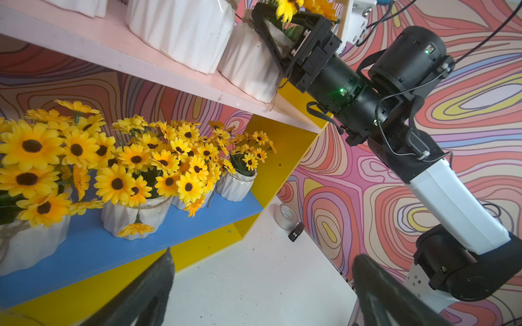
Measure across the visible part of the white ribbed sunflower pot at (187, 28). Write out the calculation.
True size ~ 8.1 cm
Opposite edges: (139, 36), (229, 36)
Apparent size = 229 - 139 = 90 px
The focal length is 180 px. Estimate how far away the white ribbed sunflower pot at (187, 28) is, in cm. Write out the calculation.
Distance = focal length * true size / apparent size = 180 * 8.1 / 90 = 16.2 cm
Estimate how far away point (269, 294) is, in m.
0.495
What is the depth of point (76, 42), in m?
0.104
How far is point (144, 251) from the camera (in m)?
0.282
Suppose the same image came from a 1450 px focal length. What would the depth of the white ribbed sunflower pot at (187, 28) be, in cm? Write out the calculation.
Distance = focal length * true size / apparent size = 1450 * 8.1 / 90 = 130.5 cm
